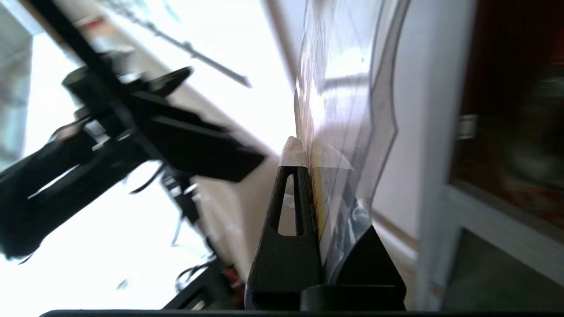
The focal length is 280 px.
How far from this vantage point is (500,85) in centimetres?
29.5

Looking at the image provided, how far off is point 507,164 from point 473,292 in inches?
11.92

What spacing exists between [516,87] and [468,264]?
0.330 meters

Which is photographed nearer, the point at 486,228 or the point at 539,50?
the point at 539,50

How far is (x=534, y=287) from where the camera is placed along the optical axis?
38.7cm

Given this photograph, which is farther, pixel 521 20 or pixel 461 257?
pixel 461 257

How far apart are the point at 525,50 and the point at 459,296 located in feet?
1.749

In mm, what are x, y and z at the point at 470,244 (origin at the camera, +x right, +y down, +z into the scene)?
(295, 134, 447)

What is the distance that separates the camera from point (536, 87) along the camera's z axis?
0.969 ft

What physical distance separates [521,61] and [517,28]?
0.038 metres

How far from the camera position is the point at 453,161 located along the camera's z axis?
367 mm

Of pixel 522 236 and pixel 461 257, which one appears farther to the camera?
pixel 461 257

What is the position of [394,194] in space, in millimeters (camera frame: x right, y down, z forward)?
(400, 128, 1027)

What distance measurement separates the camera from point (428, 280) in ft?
2.181

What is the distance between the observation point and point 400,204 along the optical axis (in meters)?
1.025

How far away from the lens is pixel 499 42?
0.861ft

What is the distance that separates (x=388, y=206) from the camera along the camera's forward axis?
1.123 m

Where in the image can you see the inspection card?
[339, 132]
